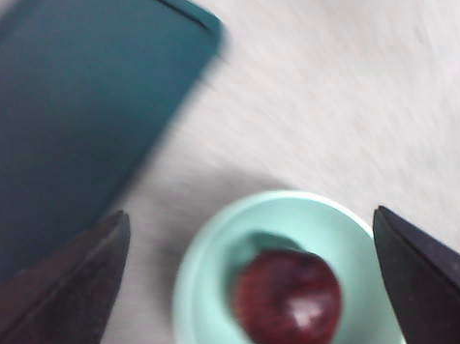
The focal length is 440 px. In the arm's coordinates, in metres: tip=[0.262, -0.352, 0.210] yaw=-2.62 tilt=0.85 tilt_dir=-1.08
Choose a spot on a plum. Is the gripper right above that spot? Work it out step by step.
Plum: at (287, 300)
Where the gripper would land: (248, 284)
Error right in the image: about 0.020 m
Error up in the image: about -0.009 m
Image right, in the arm's axes = (cos(yaw), sin(yaw)) = (cos(-2.62), sin(-2.62)) = (-0.867, -0.498)
Image up, in the arm's axes = (-sin(yaw), cos(yaw)) = (0.498, -0.867)
Move = error right * image right + error up * image up = 0.020 * (-0.867, -0.498) + (-0.009) * (0.498, -0.867) = (-0.022, -0.002) m
New position = tip + move = (0.262, -0.352) + (-0.022, -0.002) = (0.240, -0.354) m
Length of the move = sqrt((-0.022)^2 + (-0.002)^2) = 0.022 m
Lined up (within 0.02 m)? 0.022 >= 0.02, so no
